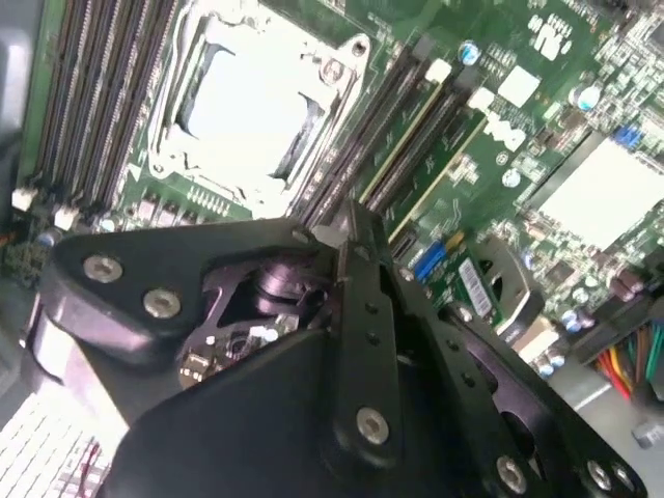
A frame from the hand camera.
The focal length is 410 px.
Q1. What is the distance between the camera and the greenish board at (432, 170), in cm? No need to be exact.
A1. 17 cm.

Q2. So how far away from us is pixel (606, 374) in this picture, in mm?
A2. 220 mm.

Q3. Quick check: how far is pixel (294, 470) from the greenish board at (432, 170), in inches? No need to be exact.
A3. 5 in.

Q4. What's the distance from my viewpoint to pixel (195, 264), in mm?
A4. 86 mm.

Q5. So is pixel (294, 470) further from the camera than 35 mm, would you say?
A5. Yep.

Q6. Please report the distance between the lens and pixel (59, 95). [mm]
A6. 182 mm.

